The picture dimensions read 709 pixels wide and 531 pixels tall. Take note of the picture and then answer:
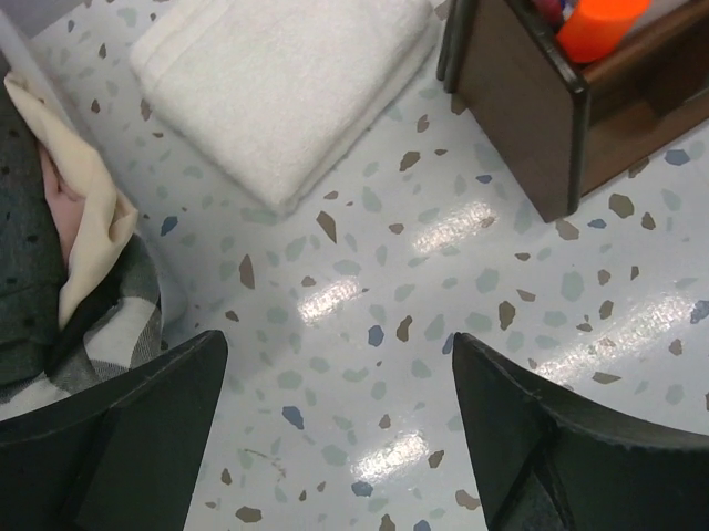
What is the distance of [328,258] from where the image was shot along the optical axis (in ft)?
1.086

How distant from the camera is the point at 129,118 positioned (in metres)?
0.362

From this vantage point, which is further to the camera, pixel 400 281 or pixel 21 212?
pixel 400 281

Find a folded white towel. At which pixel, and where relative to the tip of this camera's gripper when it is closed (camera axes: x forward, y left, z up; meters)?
[283, 82], offset (0.160, 0.048, 0.159)

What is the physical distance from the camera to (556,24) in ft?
0.617

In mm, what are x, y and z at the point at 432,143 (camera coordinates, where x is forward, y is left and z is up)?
(323, -53, 94)

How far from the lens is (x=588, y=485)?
63 millimetres

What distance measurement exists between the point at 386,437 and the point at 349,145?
219mm

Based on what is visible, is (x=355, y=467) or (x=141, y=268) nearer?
(x=141, y=268)

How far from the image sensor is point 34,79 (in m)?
0.250

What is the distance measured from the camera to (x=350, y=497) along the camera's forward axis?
321mm

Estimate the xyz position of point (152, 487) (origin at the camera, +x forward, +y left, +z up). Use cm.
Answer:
(9.4, 4.6, -4.8)

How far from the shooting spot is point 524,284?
0.309 metres

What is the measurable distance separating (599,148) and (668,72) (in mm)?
49

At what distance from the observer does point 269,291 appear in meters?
0.337

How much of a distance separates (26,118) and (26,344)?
122 millimetres

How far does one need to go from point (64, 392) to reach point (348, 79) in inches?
9.82

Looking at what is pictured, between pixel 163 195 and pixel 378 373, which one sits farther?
pixel 163 195
